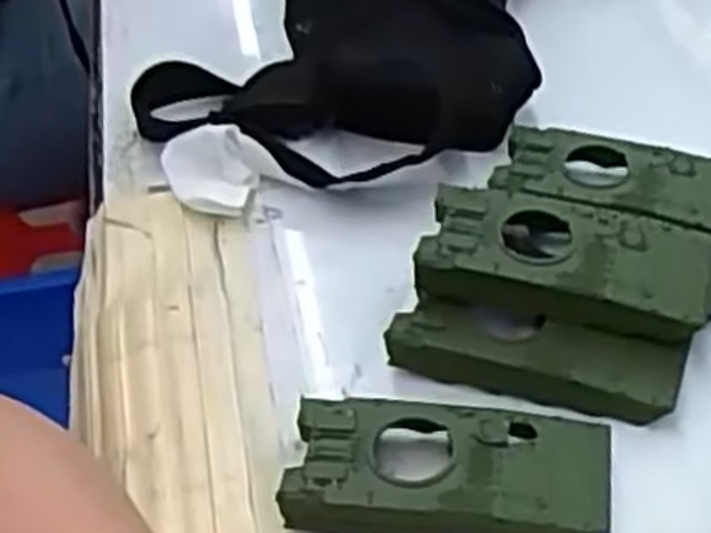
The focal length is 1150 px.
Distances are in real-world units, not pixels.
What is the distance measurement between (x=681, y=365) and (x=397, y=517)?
0.117 m

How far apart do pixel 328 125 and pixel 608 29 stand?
190 mm

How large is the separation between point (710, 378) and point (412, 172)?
0.528 feet

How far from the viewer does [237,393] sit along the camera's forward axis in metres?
0.422

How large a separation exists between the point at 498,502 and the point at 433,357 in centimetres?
7.0

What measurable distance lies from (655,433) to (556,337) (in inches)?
1.92

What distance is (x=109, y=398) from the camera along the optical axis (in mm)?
426

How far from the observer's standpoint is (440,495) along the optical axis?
359 mm

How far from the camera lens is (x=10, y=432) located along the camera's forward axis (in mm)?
359

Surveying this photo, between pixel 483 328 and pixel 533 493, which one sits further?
pixel 483 328

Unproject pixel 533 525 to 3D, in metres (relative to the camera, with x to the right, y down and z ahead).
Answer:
(0.056, 0.081, 0.352)

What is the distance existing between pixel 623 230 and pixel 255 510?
168 millimetres

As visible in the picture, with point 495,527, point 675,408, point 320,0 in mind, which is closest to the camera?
point 495,527

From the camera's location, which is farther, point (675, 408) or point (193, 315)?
point (193, 315)

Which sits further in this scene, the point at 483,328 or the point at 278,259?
the point at 278,259

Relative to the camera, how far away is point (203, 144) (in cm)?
51.6

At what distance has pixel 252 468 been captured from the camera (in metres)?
0.394

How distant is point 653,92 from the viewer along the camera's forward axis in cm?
64.5

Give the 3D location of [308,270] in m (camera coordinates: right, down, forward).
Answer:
(-0.018, 0.002, 0.468)

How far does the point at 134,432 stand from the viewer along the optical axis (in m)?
0.407

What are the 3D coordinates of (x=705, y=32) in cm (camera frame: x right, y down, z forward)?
(19.4, -12.9, 63.0)

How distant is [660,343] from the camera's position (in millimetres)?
398

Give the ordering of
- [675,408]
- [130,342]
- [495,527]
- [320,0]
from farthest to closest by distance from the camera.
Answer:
[320,0] > [130,342] > [675,408] > [495,527]
